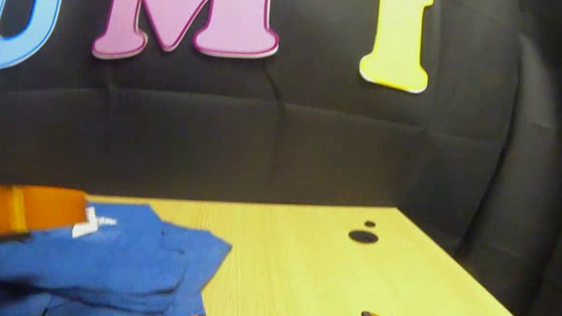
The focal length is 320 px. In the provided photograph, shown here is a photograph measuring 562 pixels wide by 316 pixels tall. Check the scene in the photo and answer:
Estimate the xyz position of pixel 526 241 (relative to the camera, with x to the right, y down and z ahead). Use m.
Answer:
(0.631, 0.211, 0.574)

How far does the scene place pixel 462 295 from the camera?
32.1cm

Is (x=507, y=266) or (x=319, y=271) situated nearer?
(x=319, y=271)

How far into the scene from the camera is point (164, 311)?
0.253 meters

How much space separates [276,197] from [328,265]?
0.806ft

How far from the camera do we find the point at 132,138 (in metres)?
0.546

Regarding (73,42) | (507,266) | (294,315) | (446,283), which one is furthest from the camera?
(507,266)

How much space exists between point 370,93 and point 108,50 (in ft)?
1.679

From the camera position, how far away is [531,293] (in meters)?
0.518

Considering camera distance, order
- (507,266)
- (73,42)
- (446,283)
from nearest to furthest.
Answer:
(446,283) → (73,42) → (507,266)

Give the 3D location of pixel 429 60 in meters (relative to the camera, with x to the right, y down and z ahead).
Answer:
(0.313, -0.248, 0.578)

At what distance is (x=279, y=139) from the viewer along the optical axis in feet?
1.898

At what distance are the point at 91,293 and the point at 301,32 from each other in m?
0.548

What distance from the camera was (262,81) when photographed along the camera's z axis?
539mm

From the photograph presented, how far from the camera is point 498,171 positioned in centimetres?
68.0

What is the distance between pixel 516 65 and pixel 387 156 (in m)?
0.510

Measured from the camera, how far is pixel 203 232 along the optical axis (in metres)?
0.455

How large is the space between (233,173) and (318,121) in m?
0.197

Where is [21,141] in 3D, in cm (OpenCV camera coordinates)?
(-57.6, -7.1, 50.7)

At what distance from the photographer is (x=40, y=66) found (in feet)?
1.534

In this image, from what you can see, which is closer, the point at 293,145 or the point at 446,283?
the point at 446,283

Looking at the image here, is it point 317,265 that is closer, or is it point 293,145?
point 317,265

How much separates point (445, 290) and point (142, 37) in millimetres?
673
